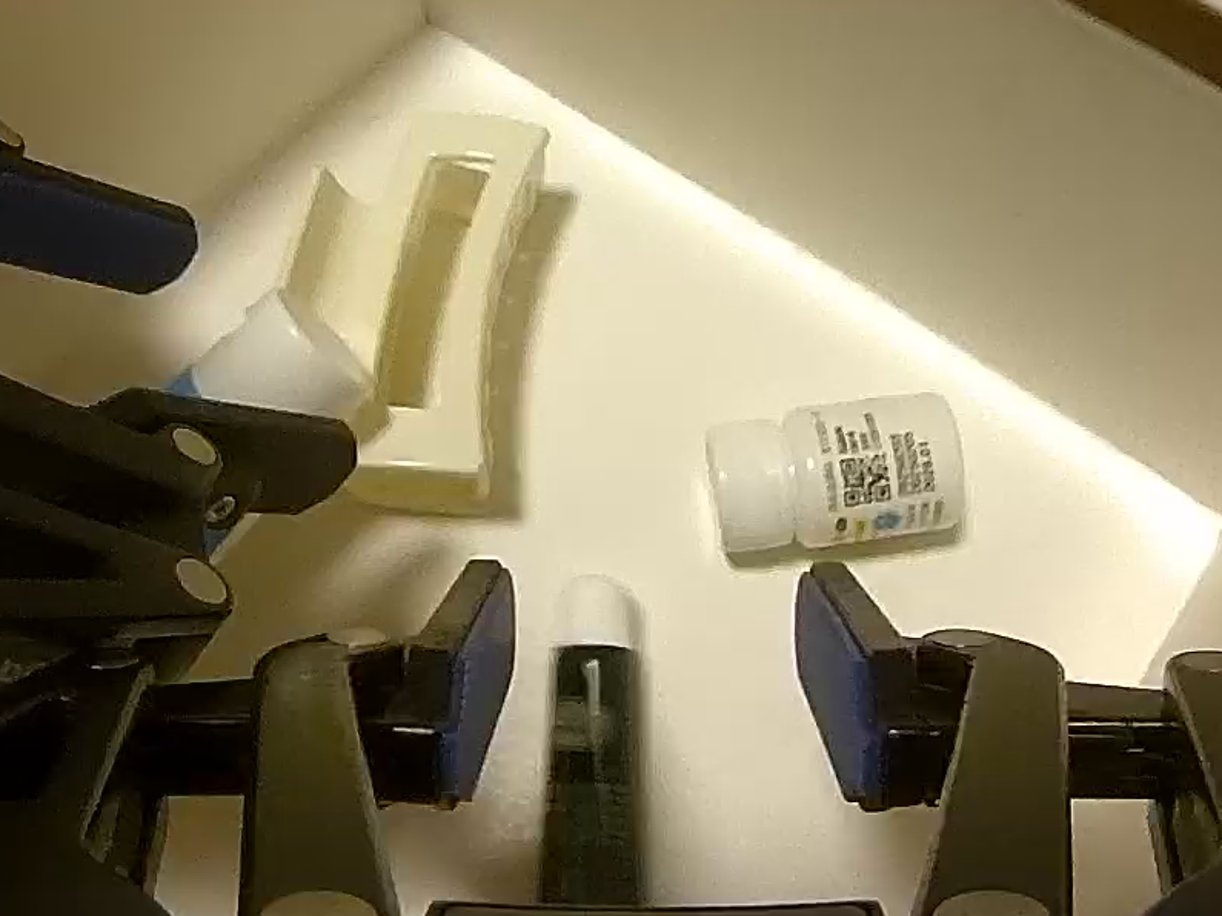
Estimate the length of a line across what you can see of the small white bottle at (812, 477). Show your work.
Real size: about 4.6 cm
Endpoints: (710, 491), (961, 459)
Size in pixels = sqrt((961 - 710)^2 + (491 - 459)^2) = 253 px
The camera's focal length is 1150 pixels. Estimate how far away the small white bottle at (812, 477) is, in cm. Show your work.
Distance = focal length * real size / size in pixels = 1150 * 4.6 / 253 = 20.9 cm
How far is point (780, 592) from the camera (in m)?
0.208
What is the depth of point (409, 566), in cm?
21.6
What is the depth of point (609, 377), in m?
0.234
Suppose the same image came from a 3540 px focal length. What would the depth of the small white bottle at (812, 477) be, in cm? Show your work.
Distance = focal length * real size / size in pixels = 3540 * 4.6 / 253 = 64.4 cm
